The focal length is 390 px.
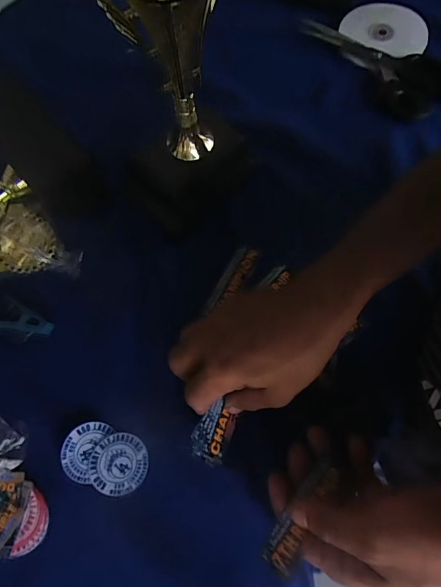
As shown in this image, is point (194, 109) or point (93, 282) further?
point (93, 282)

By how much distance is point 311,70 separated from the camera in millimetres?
454

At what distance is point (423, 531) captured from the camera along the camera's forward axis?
0.225 m

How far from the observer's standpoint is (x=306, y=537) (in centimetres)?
26.6

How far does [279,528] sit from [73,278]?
0.275 m

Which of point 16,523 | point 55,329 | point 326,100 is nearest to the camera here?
point 16,523

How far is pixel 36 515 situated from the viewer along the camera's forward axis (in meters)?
0.307

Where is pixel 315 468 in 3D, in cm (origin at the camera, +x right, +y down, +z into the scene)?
(7.0, 13.0, 28.9)

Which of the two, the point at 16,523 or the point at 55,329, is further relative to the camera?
the point at 55,329

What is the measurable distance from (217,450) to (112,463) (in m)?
0.086

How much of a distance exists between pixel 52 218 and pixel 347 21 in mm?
421

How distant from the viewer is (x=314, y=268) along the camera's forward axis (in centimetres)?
30.8

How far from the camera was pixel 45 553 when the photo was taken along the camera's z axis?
300 millimetres

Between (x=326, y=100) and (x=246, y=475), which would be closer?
(x=246, y=475)

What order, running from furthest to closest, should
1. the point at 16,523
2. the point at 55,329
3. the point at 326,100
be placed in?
the point at 326,100 → the point at 55,329 → the point at 16,523

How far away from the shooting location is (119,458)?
32.0 cm

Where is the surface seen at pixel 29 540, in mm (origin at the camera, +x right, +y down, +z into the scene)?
(-144, 187, 303)

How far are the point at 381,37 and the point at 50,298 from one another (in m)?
0.482

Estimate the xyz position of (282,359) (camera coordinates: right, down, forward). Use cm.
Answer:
(4.2, 4.5, 26.4)

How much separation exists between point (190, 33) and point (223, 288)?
8.18 inches

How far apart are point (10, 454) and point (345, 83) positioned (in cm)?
50.6

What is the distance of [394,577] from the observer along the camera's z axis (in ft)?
0.742

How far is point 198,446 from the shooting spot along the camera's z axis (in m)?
0.302
